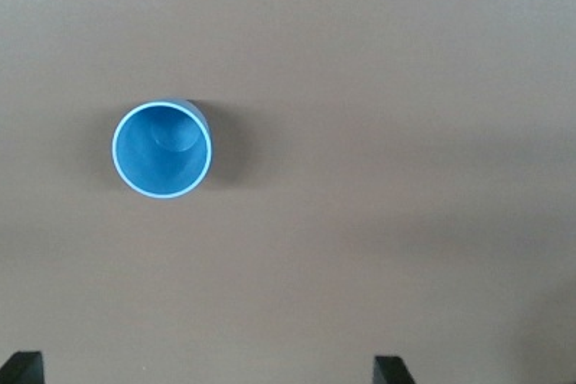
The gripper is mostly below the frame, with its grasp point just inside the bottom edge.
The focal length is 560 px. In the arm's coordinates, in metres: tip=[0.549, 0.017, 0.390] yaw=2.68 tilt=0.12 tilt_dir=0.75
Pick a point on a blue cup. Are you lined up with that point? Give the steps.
Blue cup: pixel (162, 142)
Going straight down, the gripper lands at: (251, 136)
Gap right in the picture ≈ -0.088 m
Gap up in the picture ≈ -0.005 m
Picture right, in the arm's axes = (cos(yaw), sin(yaw)) = (cos(2.68), sin(2.68)) = (-0.895, 0.445)
Picture up, in the arm's axes = (-sin(yaw), cos(yaw)) = (-0.445, -0.895)
Move = gap right · picture right + gap up · picture up = -0.088 · (-0.895, 0.445) + (-0.005) · (-0.445, -0.895) = (0.081, -0.035) m
Goal = tip + move = (0.549, 0.017) + (0.081, -0.035) = (0.630, -0.018) m
Distance to move = √(0.081² + (-0.035)²) = 0.088 m
Lined up (within 0.02 m)? 0.088 ≥ 0.02, so no
